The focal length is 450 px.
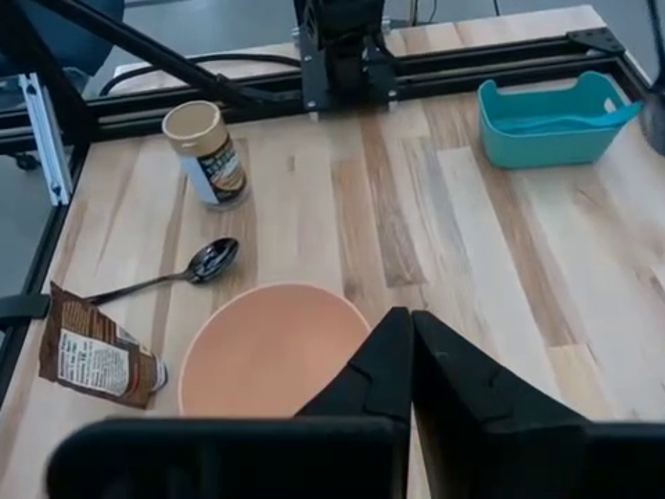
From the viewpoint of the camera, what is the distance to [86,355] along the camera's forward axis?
0.352 metres

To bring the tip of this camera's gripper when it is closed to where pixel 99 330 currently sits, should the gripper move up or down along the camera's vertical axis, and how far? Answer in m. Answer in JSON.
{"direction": "down", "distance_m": 0.046}

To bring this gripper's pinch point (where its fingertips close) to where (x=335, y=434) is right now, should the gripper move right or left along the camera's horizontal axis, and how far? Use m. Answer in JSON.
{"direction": "left", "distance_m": 0.019}

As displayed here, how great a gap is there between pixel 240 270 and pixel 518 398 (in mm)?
439

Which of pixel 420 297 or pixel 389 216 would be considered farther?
pixel 389 216

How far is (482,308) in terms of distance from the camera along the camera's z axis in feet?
1.383

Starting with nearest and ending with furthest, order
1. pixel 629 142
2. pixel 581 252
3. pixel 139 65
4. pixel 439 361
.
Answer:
pixel 439 361 → pixel 581 252 → pixel 629 142 → pixel 139 65

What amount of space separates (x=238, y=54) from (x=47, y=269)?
41.5 cm

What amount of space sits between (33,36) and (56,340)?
1.252 feet

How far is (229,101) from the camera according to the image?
59.8 cm

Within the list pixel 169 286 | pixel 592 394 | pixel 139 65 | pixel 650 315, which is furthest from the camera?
pixel 139 65

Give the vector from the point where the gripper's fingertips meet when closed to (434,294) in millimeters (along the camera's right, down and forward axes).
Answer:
(81, 25, 328)

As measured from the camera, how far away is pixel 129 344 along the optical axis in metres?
0.397

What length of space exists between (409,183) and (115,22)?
0.371 m

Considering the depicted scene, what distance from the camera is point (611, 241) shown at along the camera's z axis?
0.443 meters

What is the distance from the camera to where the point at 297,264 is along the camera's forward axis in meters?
0.478

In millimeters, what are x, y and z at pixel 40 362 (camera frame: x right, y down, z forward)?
(-192, 75, 313)

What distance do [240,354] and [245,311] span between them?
4.0cm

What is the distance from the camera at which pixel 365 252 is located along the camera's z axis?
475mm

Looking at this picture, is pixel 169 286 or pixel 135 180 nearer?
pixel 169 286

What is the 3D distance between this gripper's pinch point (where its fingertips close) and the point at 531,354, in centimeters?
33.2

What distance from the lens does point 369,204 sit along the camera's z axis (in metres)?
0.514

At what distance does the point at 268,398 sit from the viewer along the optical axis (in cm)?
38.6

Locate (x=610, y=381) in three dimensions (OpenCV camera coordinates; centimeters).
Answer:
(23.9, 11.4, 36.5)

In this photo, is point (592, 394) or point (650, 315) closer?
point (592, 394)

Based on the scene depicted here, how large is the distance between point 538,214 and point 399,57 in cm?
31.8

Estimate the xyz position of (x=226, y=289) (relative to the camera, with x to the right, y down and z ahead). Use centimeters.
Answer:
(-10.8, 4.1, 47.2)
